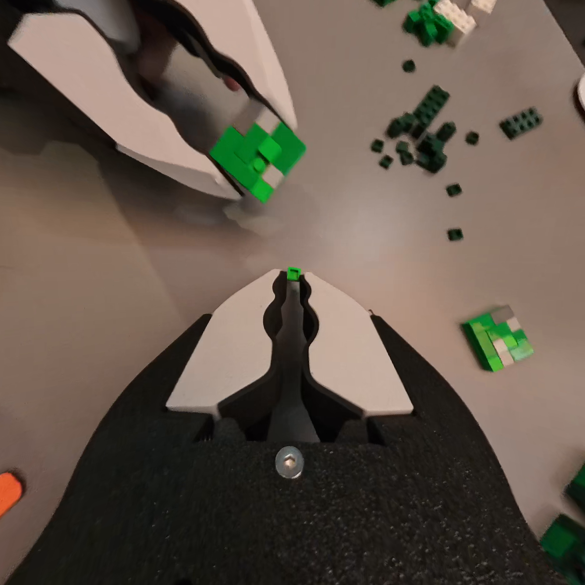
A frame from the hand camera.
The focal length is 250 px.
Prompt: Nearer to camera: point <9, 229>, or point <276, 398>? Format: JSON
Response: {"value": "point <276, 398>"}

Prompt: How far is point <241, 137> from point <9, 229>? Report lengths in meters. Format: JSON
Response: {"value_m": 0.155}

Prompt: What's the camera's distance to point <414, 168>? Report lengths in meters. Format: JSON
Response: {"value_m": 0.179}

Prompt: Say the depth of point <241, 137>. Report lengths in meters. Format: JSON
Response: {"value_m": 0.111}

Prompt: Is point <553, 19> farther from the camera than point <351, 132>, or is it the other way around? Format: JSON
Response: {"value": "point <553, 19>"}

Prompt: At what distance from the camera does point <529, 42> appear? Report lengths in meters. Format: JSON
Response: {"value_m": 0.211}

Prompt: Estimate the real-world distance between point <351, 132> and point <529, 42>. Report lengths in meters. Format: JSON
Response: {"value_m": 0.190}

